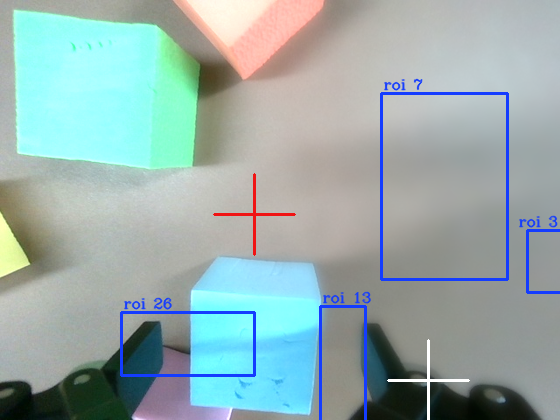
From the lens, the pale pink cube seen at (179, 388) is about 192 millimeters away.
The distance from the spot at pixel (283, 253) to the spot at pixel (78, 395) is 139 millimeters.
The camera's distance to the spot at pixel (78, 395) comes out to 90 millimeters.
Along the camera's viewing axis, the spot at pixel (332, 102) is 200 millimeters out.
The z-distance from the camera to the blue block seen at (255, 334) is 159 millimeters.
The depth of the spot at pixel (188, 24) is 196 millimeters.
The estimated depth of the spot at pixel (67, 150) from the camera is 150 millimeters.
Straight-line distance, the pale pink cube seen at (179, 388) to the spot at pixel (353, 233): 136 millimeters.
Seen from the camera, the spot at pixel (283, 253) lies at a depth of 215 millimeters.
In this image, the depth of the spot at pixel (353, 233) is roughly 211 millimeters.
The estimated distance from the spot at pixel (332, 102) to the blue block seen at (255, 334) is 136 millimeters.
